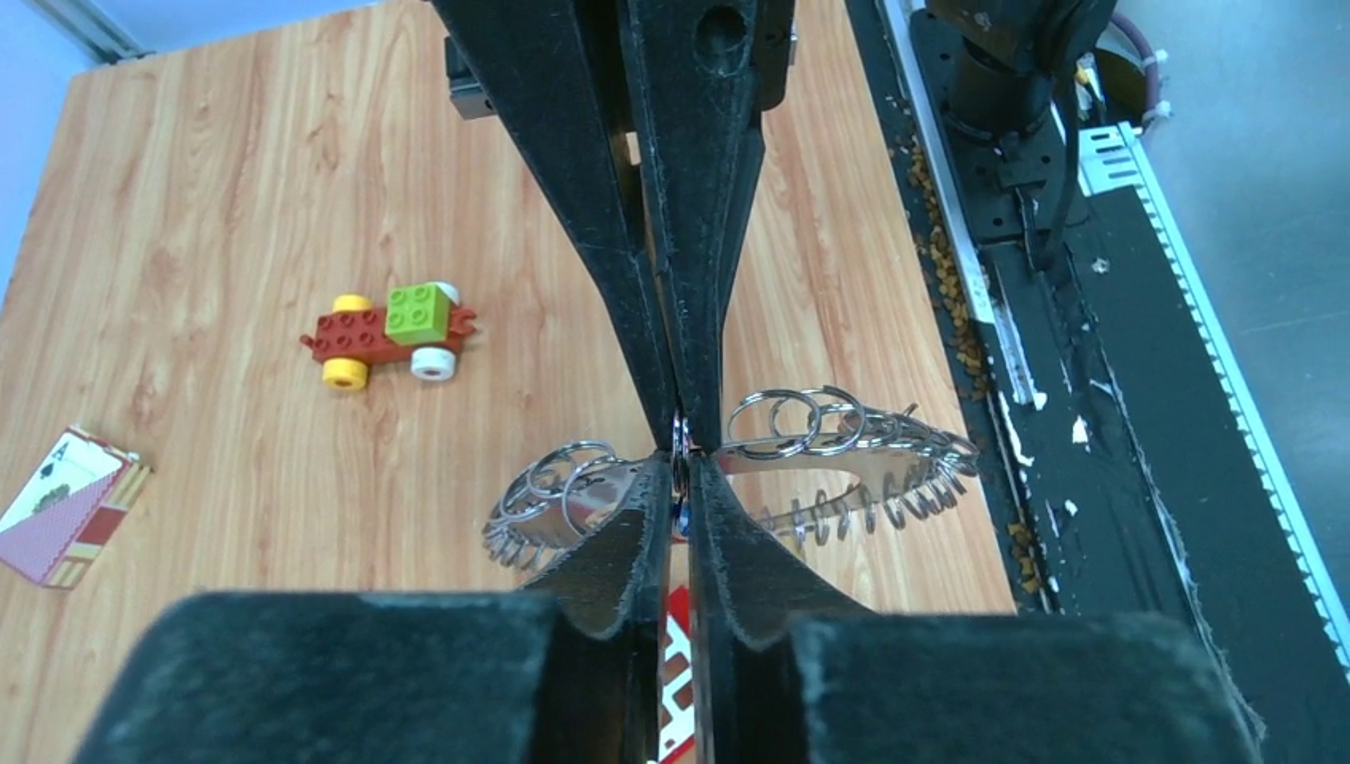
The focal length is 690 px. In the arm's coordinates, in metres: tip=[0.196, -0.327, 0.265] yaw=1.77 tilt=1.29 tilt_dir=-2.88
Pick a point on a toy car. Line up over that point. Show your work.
Toy car: pixel (414, 330)
Where the gripper would land: (776, 595)
Error right in the picture ≈ -0.213 m
Error up in the picture ≈ 0.154 m
Picture right, in the arm's axes = (cos(yaw), sin(yaw)) = (cos(1.77), sin(1.77)) = (-0.198, 0.980)
Picture up, in the arm's axes = (-sin(yaw), cos(yaw)) = (-0.980, -0.198)
Move = error right * picture right + error up * picture up = -0.213 * (-0.198, 0.980) + 0.154 * (-0.980, -0.198) = (-0.109, -0.239) m
New position = tip + move = (0.196, -0.327) + (-0.109, -0.239) = (0.087, -0.566) m
Length of the move = sqrt((-0.109)^2 + (-0.239)^2) = 0.263 m
Lined up to begin with (within 0.02 m)? 0.263 >= 0.02, so no
